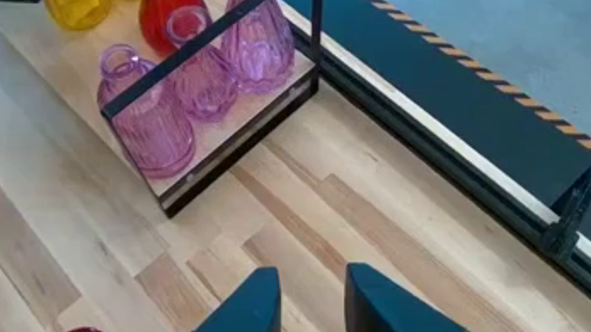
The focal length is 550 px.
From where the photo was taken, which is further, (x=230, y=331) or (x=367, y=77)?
(x=367, y=77)

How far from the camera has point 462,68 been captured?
1612 millimetres

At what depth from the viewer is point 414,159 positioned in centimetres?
54.0

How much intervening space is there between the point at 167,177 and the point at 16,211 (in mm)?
168

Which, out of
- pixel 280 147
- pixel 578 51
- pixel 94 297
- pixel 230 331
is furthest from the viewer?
pixel 578 51

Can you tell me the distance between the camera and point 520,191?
19.91 inches

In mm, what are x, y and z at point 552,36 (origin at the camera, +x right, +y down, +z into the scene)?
(748, -376, 1681)

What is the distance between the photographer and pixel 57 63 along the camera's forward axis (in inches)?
21.74

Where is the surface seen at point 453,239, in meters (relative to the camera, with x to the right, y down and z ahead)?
(0.141, 0.066, 0.503)

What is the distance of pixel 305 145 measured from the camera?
0.550 metres

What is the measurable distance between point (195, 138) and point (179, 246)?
0.100m

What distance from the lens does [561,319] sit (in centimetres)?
46.7

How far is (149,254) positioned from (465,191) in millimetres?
298

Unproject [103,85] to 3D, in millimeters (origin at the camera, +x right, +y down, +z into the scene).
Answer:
(-140, -58, 398)

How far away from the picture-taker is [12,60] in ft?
2.000

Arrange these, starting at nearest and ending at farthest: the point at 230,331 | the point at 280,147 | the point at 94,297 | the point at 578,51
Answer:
the point at 230,331, the point at 94,297, the point at 280,147, the point at 578,51

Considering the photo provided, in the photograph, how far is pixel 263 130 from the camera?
0.548 m

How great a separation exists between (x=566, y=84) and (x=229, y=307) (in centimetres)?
171.8

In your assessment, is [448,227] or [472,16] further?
[472,16]

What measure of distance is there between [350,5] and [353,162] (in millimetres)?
1290

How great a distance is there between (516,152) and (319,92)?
1.059 meters

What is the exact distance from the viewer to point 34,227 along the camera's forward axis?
51.5 centimetres
